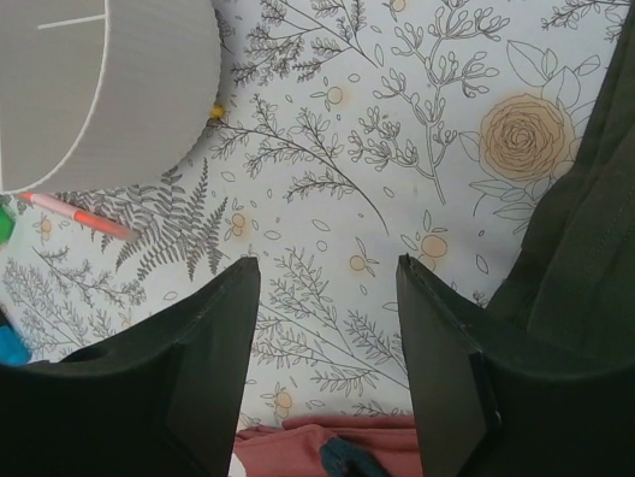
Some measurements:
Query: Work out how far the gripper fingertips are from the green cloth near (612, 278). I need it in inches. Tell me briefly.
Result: Something like 4.3 inches.
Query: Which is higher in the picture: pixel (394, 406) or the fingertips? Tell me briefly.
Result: In the picture, the fingertips appear higher than pixel (394, 406).
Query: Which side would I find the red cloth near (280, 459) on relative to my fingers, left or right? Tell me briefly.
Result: Left, I think.
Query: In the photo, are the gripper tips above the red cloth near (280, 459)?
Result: Yes.
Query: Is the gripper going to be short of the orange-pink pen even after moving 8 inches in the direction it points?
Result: no
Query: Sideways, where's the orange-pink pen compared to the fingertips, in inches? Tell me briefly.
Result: Maybe 6.1 inches left.
